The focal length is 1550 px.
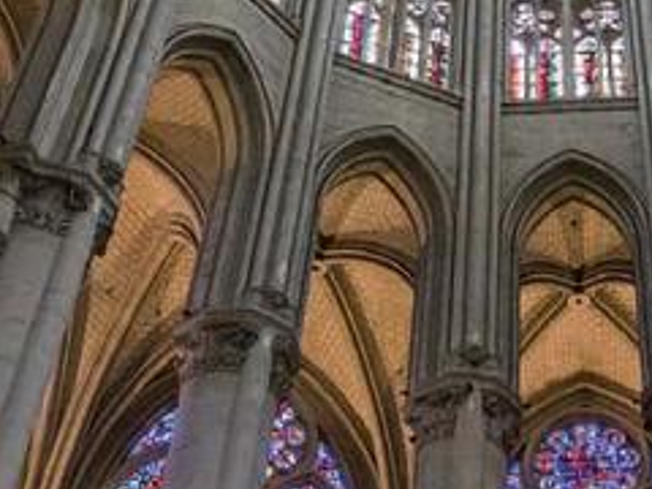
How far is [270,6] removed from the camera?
16.5 meters

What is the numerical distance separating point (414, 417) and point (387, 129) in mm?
3731

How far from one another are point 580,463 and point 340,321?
3.68 metres

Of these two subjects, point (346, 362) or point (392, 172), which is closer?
point (392, 172)

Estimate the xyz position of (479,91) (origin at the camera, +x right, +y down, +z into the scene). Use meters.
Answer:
(1.71, -1.70, 17.09)

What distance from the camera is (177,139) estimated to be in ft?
54.8

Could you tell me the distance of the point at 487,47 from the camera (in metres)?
17.5

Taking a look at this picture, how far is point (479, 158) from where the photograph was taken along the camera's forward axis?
16.3 meters

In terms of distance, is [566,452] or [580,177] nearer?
[580,177]

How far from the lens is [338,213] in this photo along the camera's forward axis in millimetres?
17895

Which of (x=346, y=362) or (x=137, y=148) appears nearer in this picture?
(x=137, y=148)

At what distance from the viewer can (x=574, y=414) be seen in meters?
20.4

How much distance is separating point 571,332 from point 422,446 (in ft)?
22.3

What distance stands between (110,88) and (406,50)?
5.26 meters

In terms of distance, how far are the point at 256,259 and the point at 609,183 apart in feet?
14.1

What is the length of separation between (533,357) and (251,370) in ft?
25.7

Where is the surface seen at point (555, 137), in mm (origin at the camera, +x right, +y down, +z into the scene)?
(2519, -1172, 16779)

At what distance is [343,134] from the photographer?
16250 millimetres

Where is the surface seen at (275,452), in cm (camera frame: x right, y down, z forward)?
(-60, 266, 2017)

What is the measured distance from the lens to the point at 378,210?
59.5 ft

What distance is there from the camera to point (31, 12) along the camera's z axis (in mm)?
15075
